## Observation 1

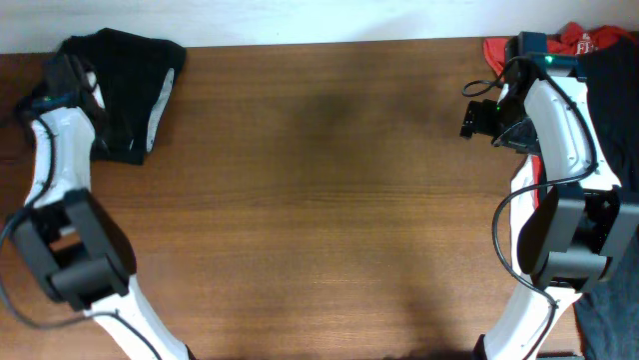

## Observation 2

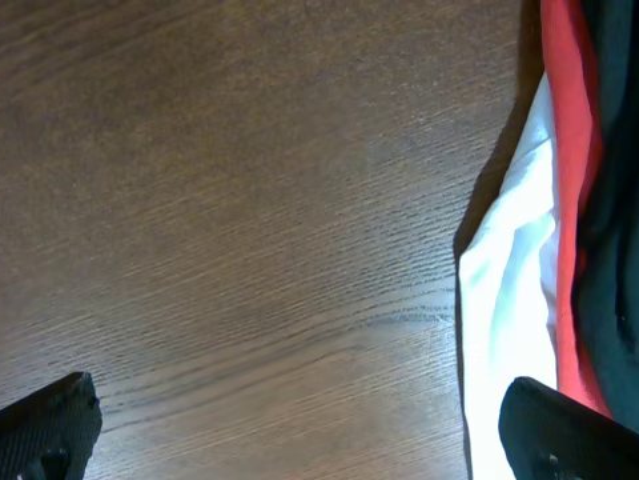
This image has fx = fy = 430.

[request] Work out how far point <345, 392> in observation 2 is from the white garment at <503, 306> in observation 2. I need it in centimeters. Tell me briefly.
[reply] Just about 9.5 cm.
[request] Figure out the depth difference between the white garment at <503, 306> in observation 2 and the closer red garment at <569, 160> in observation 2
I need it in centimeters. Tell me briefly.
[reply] About 3.5 cm further away.
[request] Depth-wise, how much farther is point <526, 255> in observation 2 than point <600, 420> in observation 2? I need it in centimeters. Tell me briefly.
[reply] About 14.2 cm.
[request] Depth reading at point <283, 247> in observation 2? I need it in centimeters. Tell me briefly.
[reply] Estimated at 21.0 cm.
